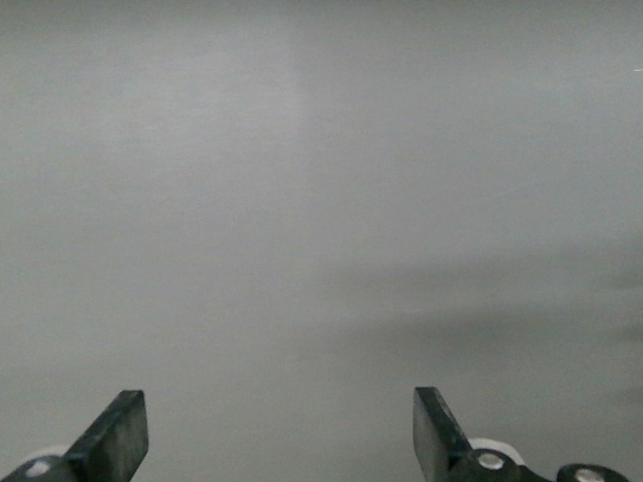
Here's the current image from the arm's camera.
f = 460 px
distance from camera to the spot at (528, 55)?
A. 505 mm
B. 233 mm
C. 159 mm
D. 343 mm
A. 505 mm
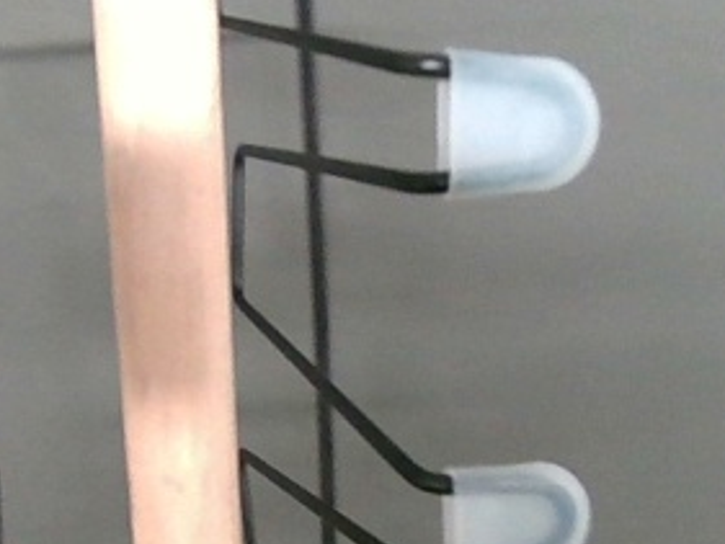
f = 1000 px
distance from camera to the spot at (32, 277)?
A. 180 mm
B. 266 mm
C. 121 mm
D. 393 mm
D. 393 mm
